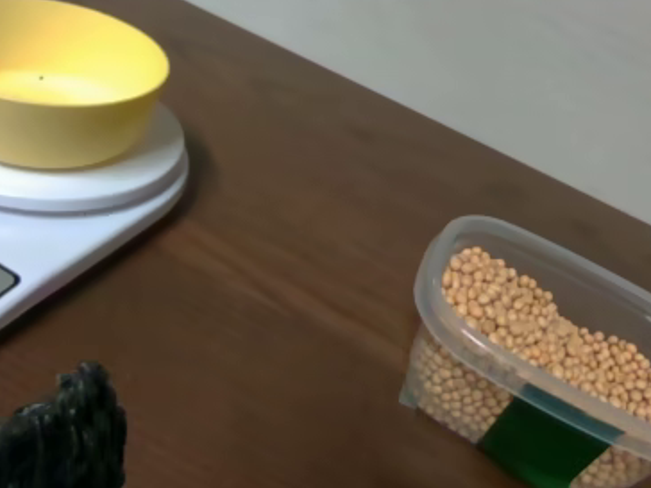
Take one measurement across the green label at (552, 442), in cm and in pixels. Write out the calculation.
True size ≈ 4.4 cm
Opposite edges: (508, 407), (584, 467)
Size in pixels = √((584 - 508)² + (467 - 407)²) = 97 px
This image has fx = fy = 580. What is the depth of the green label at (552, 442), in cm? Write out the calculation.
Depth = focal length · true size / size in pixels = 580 · 4.4 / 97 = 26.3 cm
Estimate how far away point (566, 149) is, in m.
0.59
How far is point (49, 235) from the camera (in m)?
0.28
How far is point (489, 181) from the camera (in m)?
0.54
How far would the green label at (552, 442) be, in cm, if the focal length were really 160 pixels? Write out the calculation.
Depth = focal length · true size / size in pixels = 160 · 4.4 / 97 = 7.3 cm
